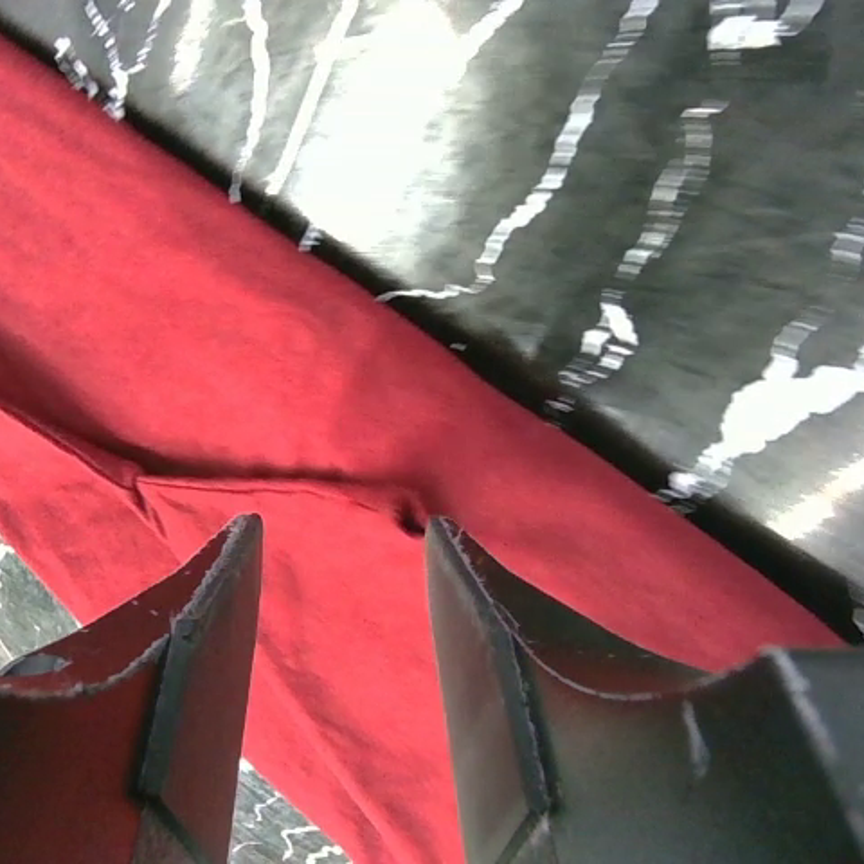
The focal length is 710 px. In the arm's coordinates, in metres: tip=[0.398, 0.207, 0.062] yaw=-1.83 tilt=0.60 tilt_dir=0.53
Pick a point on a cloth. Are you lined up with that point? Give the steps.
Cloth: at (119, 364)
Going straight down, the gripper lands at: (399, 464)
Gap right in the image ≈ -0.096 m
Gap up in the image ≈ 0.010 m
Image right, in the arm's axes = (cos(yaw), sin(yaw)) = (cos(-1.83), sin(-1.83)) = (-0.256, -0.967)
Image up, in the arm's axes = (-sin(yaw), cos(yaw)) = (0.967, -0.256)
Move = gap right * image right + gap up * image up = -0.096 * (-0.256, -0.967) + 0.010 * (0.967, -0.256) = (0.034, 0.090) m
Target = tip + move = (0.398, 0.207) + (0.034, 0.090) = (0.432, 0.297) m
Length of the move = sqrt(0.034^2 + 0.090^2) = 0.096 m
Lined up (within 0.02 m)? 0.096 >= 0.02, so no
